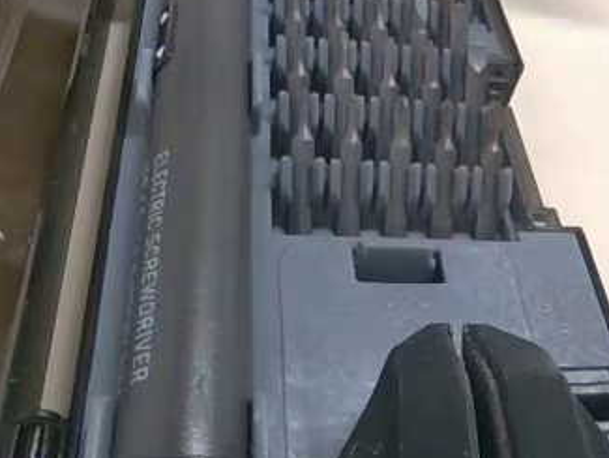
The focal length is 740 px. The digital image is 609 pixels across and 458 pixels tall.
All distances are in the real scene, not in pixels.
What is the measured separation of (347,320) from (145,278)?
2.9cm

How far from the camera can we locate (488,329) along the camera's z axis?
0.092m

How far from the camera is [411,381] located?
0.261ft

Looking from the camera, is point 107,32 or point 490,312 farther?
point 107,32

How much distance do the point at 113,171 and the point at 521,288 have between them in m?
0.069

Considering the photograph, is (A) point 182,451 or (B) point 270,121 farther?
(B) point 270,121

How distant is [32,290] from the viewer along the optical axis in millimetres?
119

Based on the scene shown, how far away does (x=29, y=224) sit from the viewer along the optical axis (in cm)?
13.5

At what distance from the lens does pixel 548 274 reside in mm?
118

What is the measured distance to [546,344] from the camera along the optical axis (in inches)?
4.29

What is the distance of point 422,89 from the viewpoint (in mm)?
141

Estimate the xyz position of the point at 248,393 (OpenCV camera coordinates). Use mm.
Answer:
(-7, 21, 97)

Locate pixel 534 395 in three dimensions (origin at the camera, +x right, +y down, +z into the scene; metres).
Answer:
(0.023, 0.017, 0.071)

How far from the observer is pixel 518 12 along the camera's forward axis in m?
0.204

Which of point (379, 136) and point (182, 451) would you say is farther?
point (379, 136)

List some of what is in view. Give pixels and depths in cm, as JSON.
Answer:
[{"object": "grey screwdriver pen", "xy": [173, 310], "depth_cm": 10.2}]
